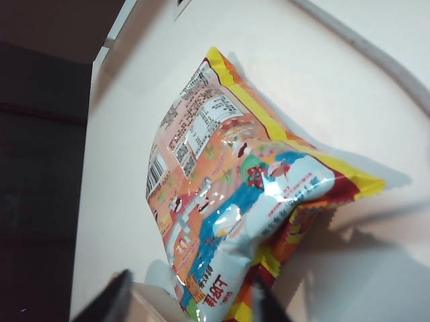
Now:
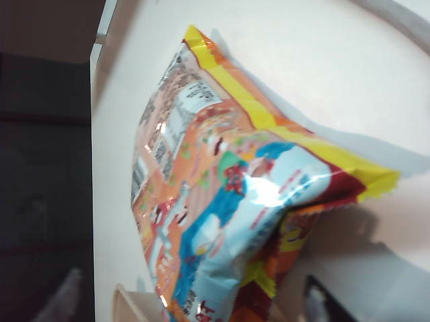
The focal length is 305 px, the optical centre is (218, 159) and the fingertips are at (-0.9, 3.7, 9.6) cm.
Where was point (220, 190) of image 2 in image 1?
[242, 185]
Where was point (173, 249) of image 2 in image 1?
[192, 233]
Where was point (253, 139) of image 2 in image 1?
[272, 147]
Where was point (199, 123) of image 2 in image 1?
[224, 130]
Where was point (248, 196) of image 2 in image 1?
[267, 191]
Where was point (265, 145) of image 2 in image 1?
[282, 153]
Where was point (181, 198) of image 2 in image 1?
[202, 191]
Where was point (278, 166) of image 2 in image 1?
[293, 169]
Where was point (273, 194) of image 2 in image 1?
[288, 190]
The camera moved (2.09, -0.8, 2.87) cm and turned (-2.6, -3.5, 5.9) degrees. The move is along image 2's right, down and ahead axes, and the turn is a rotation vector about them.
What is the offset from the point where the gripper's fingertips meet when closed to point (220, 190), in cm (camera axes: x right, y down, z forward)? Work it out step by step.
In image 1: (242, 185)
Lens distortion: small
With the camera's turn undone = (242, 185) rotated by (2.6, 3.5, -5.9) degrees = (263, 168)
Disparity in x = 263 − 220 = 43 px
Pixels from centre = 263 − 218 = 45 px
Depth = (focal length × move right − pixels from centre × move ahead) / disparity = (305 × 2.09 − 45 × 2.87) / 43 = (637.45 − 129.15) / 43 = 508.3 / 43 = 11.8 cm
Right of the camera = (x − centre x) × depth / focal length = (220 − 218) × 11.8 / 305 = 0.1 cm
Down from the camera = (y − centre y) × depth / focal length = (190 − 159) × 11.8 / 305 = 1.2 cm
Offset = (right, down, depth) − fingertips = (0.1, 1.2, 11.8) − (-0.9, 3.7, 9.6) = (1.0, -2.5, 2.2) cm
Is that point where the fingertips would close? no
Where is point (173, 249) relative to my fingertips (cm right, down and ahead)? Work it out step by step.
In image 1: (192, 233)
Lens distortion: small
With the camera's turn undone = (192, 233) rotated by (2.6, 3.5, -5.9) degrees = (218, 220)
Disparity in x = 218 − 173 = 45 px
Pixels from centre = 218 − 218 = 0 px
Depth = (focal length × move right − pixels from centre × move ahead) / disparity = (305 × 2.09 − 0 × 2.87) / 45 = (637.45 − 0) / 45 = 637.45 / 45 = 14.2 cm
Right of the camera = (x − centre x) × depth / focal length = (173 − 218) × 14.2 / 305 = -2.1 cm
Down from the camera = (y − centre y) × depth / focal length = (249 − 159) × 14.2 / 305 = 4.2 cm
Offset = (right, down, depth) − fingertips = (-2.1, 4.2, 14.2) − (-0.9, 3.7, 9.6) = (-1.2, 0.5, 4.6) cm
Is that point where the fingertips would close? no
